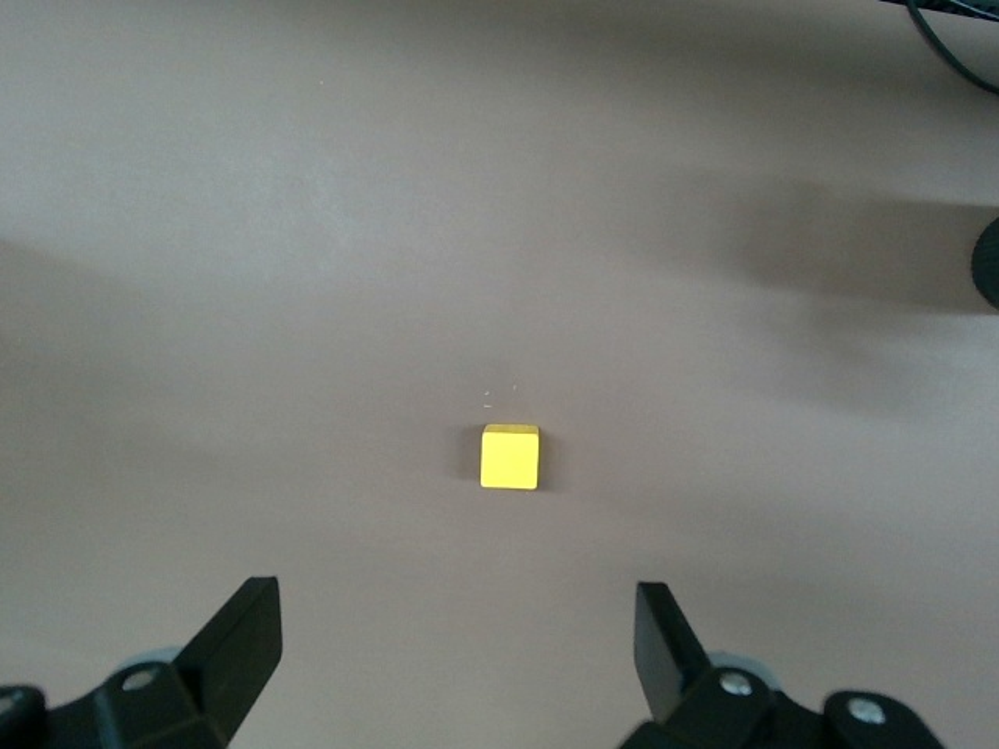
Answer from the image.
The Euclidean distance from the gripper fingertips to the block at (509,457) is 36.8 cm.
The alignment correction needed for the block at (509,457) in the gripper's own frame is 2.0 cm right and 5.4 cm down.
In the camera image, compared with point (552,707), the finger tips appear higher.
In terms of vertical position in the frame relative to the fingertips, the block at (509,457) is further up.
